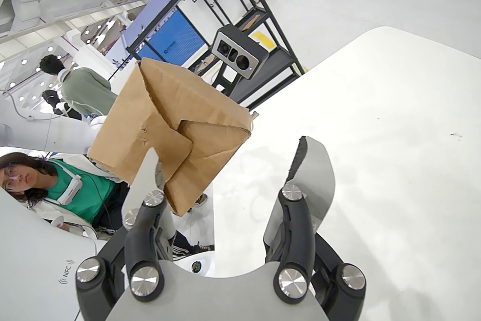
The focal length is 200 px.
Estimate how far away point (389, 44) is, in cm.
43.0
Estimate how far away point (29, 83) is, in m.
4.317
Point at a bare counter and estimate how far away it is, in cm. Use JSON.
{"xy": [390, 117], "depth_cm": 34.1}
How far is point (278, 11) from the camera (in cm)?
306.5
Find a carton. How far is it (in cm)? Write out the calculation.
Position in the image: (173, 122)
Edges: (116, 100), (222, 167)
Span in pixels = √((222 − 116)² + (167 − 100)²) = 125 px
Real span ≈ 8.0 cm
Distance = focal length × real span ÷ span in pixels = 200 × 8.0 ÷ 125 = 12.8 cm
